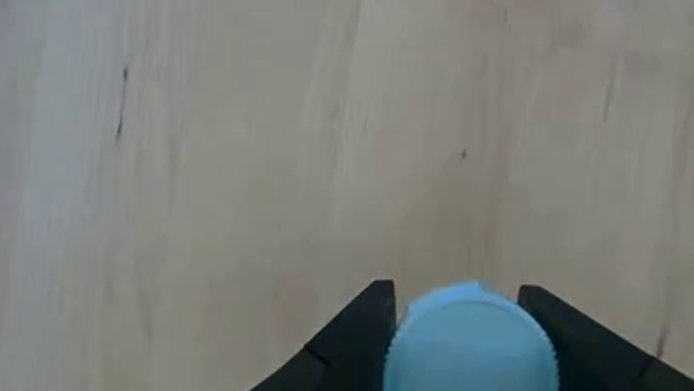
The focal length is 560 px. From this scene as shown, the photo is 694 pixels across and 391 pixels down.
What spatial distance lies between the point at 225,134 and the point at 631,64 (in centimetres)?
11.9

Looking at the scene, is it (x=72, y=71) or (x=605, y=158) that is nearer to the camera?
(x=605, y=158)

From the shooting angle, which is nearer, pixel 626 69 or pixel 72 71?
pixel 626 69

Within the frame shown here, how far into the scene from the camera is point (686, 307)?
14.4 cm

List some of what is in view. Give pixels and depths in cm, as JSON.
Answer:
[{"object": "pale blue bottle", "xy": [472, 379], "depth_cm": 7.7}]

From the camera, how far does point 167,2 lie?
175mm

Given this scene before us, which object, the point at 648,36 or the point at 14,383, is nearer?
the point at 648,36

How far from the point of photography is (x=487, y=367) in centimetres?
7.7

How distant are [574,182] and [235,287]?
0.338ft

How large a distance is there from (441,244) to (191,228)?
0.074m

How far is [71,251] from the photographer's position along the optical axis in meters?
0.177

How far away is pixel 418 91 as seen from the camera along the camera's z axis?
16.0cm

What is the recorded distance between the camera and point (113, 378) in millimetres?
173

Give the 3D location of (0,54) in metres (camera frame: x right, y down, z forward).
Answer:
(-0.105, -0.043, 0.184)

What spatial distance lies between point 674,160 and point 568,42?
0.045m

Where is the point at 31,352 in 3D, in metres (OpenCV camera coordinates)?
(-0.094, 0.048, 0.177)

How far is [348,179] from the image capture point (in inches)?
6.41

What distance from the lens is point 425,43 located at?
6.33 inches
